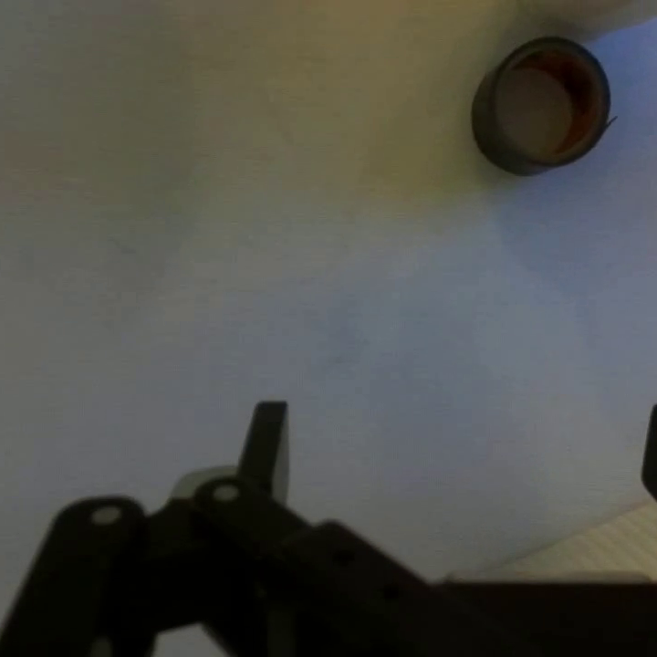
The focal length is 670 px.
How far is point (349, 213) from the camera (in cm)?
27.7
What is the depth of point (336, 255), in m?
0.279
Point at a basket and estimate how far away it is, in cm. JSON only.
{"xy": [632, 546], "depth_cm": 28.5}
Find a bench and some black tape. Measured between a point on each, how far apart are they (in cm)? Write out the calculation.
Bench: at (341, 300), depth ≈ 28.2 cm
Black tape: at (578, 97), depth ≈ 26.7 cm
Difference in the image plane ≈ 12.4 cm
Depth difference = 28.2 - 26.7 = 1.5 cm
Total distance = √(difference in the image plane² + depth difference²) = √(12.4² + 1.5²) = 12.5 cm
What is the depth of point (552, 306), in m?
0.287
